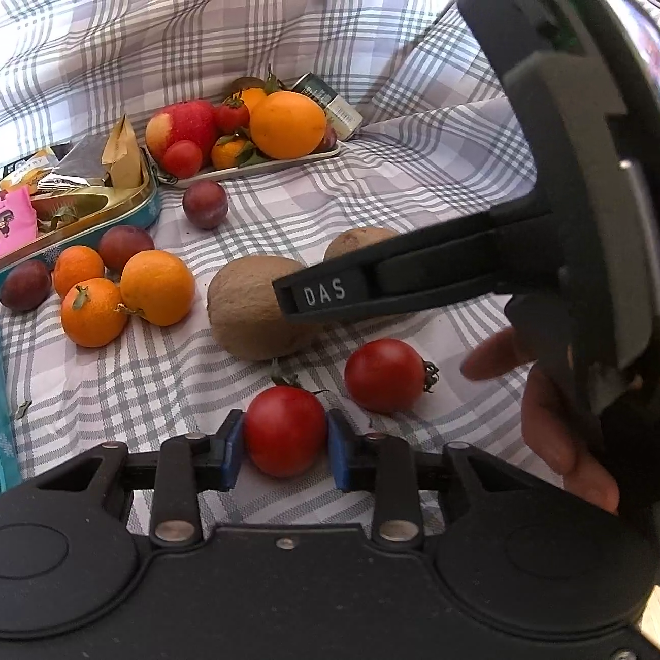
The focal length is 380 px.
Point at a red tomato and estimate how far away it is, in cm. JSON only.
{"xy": [285, 429], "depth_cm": 12.7}
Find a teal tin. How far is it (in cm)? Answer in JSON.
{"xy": [102, 229], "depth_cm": 24.8}
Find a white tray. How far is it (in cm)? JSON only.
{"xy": [285, 159], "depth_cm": 32.4}
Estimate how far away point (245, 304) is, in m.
0.166
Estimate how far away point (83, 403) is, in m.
0.174
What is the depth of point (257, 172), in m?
0.331
